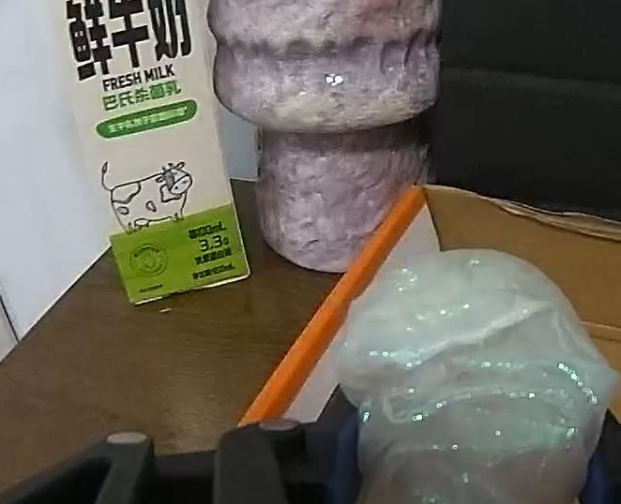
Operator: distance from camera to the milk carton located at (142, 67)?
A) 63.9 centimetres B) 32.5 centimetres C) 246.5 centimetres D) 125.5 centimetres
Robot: B
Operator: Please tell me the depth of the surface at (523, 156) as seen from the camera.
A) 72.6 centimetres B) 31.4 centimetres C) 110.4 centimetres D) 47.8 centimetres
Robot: B
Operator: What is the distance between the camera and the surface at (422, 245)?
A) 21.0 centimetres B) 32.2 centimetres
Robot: B
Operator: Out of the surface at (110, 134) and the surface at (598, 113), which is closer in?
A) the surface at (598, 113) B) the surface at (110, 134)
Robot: A
